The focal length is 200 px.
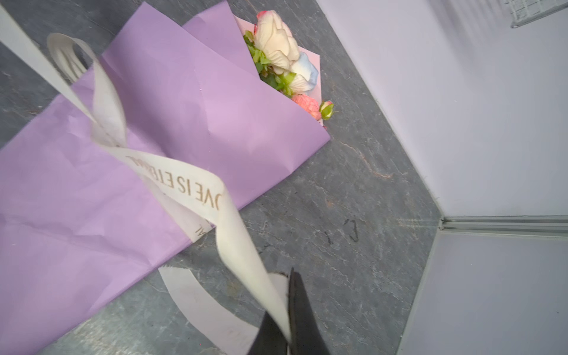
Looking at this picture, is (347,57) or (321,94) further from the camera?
(347,57)

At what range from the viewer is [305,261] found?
0.338 metres

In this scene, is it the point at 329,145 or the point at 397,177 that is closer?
the point at 329,145

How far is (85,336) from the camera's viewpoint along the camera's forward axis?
0.202 meters

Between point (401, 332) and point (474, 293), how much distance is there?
0.205m

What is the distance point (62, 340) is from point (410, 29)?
0.692 meters

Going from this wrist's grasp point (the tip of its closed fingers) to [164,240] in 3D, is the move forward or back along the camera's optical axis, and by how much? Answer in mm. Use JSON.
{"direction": "forward", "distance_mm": 131}

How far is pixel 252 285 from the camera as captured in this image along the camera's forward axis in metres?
0.069

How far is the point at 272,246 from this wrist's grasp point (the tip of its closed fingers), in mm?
229

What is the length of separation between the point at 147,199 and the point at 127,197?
0.018m

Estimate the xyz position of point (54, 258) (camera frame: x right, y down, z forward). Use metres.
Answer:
(-0.213, 0.075, 0.183)

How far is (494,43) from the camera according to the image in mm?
368

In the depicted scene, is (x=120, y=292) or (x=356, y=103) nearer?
(x=120, y=292)

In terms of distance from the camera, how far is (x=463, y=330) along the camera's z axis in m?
0.428

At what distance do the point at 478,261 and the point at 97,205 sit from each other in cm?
76.4

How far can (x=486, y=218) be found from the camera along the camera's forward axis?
0.545 m

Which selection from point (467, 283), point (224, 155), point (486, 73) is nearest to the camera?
point (224, 155)

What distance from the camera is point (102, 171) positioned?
20.9 cm

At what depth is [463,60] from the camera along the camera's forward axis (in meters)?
0.406

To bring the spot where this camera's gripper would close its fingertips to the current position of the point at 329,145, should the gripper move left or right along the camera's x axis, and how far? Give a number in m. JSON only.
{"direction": "right", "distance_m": 0.089}

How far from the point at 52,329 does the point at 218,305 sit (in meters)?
0.149

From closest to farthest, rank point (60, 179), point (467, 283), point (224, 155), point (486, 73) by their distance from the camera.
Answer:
point (60, 179) < point (224, 155) < point (486, 73) < point (467, 283)

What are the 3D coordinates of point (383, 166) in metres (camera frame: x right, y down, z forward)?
(0.237, -0.010, 0.491)

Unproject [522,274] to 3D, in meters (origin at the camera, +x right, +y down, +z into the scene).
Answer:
(0.515, 0.213, 0.436)

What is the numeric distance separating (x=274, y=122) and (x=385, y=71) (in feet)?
1.216

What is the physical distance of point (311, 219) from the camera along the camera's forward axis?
36.0cm

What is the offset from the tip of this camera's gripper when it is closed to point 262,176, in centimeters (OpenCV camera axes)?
(-3.5, -4.3, 20.0)
